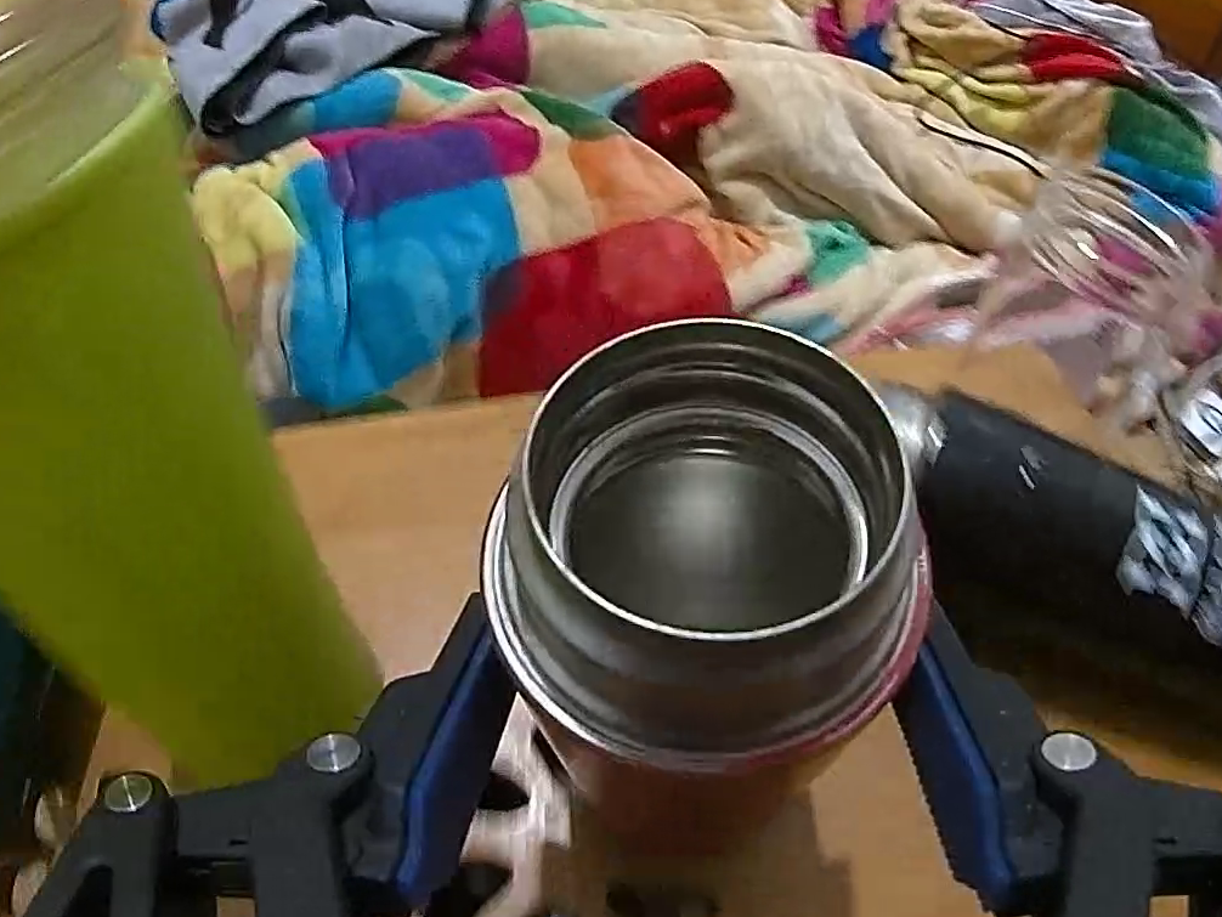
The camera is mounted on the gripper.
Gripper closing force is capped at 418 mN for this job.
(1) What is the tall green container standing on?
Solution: A wooden-looking surface
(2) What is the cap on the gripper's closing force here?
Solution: The closing force is capped at 418 mN.
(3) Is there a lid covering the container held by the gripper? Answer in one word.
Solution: No
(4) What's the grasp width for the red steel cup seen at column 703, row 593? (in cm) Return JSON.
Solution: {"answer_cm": 5.6}
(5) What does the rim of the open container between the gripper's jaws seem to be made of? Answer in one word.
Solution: Metal
